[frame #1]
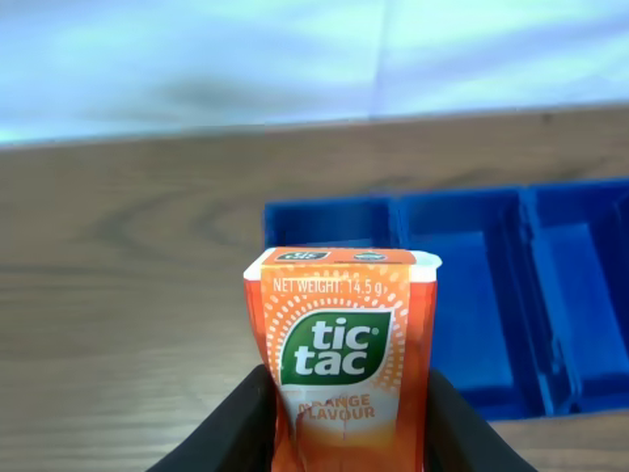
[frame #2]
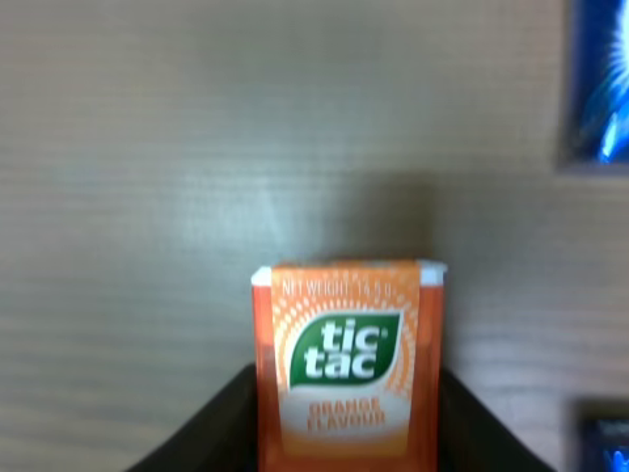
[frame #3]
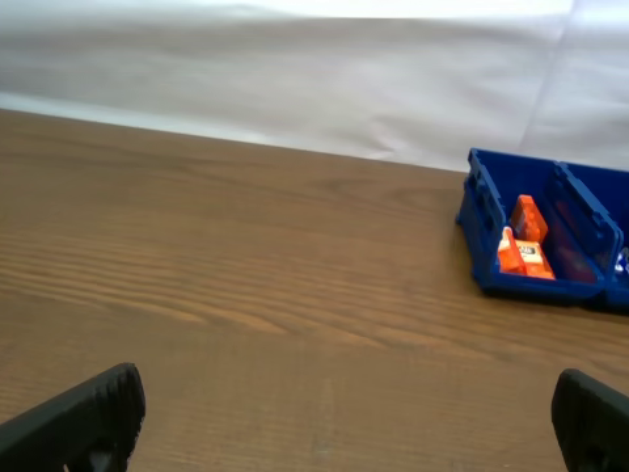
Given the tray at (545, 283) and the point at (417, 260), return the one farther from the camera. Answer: The point at (417, 260).
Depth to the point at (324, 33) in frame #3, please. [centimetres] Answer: 52.8 centimetres.
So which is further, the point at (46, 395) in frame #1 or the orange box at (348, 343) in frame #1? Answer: The point at (46, 395) in frame #1.
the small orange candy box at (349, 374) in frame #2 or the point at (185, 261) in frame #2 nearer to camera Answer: The small orange candy box at (349, 374) in frame #2.
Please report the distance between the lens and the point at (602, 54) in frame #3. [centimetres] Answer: 49.3 centimetres.
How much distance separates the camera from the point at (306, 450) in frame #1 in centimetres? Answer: 8.4 centimetres.
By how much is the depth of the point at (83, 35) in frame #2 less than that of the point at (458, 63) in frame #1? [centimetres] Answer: 21.1 centimetres.
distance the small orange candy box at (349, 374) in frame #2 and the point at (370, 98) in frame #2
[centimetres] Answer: 8.7 centimetres.
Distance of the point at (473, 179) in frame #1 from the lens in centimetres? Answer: 40.7 centimetres.
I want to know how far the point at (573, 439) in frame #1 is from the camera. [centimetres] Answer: 32.2 centimetres.
